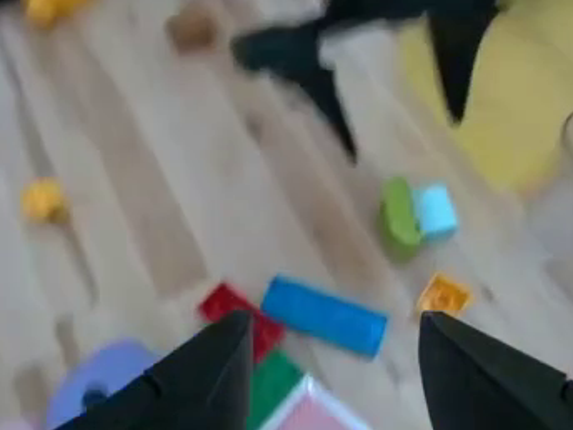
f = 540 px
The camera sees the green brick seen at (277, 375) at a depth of 398 mm.
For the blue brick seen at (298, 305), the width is 32 mm.
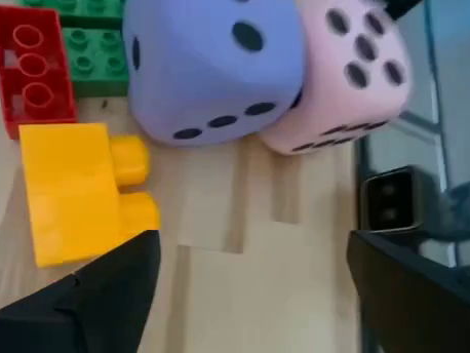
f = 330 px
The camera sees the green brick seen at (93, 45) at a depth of 185 mm.
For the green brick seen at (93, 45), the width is 30 mm.
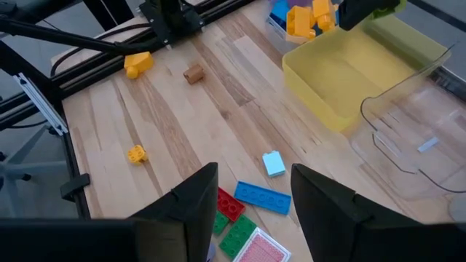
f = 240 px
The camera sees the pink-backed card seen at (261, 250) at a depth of 366 mm.
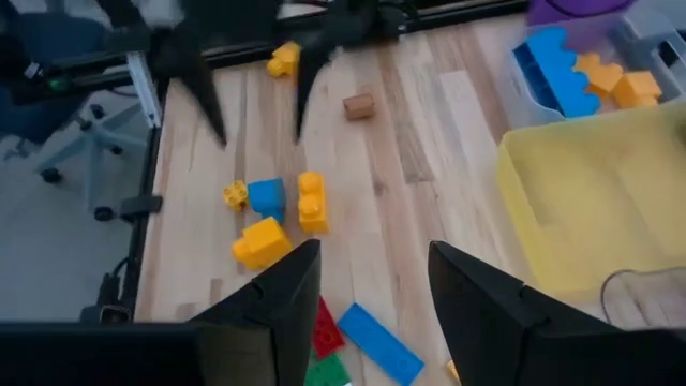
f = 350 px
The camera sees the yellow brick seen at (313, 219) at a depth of 417 mm.
